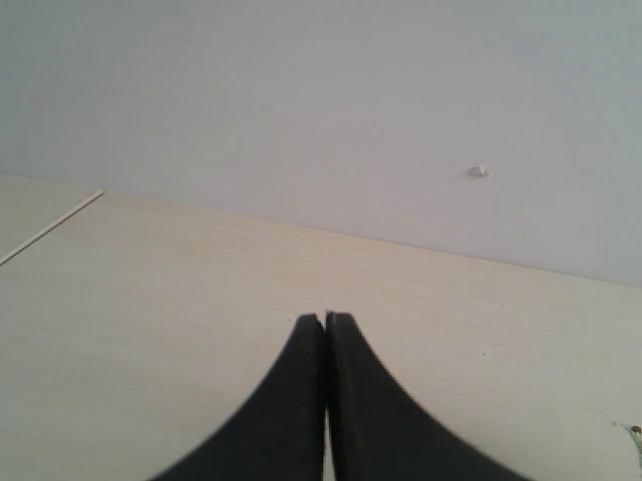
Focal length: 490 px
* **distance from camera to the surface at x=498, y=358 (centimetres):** 50.6
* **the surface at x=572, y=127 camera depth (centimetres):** 59.6
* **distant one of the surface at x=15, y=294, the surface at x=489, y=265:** surface at x=489, y=265
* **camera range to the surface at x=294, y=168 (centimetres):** 67.2
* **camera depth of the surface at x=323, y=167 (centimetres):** 66.5
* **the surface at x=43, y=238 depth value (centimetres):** 59.1
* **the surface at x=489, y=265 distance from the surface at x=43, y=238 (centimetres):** 57.7
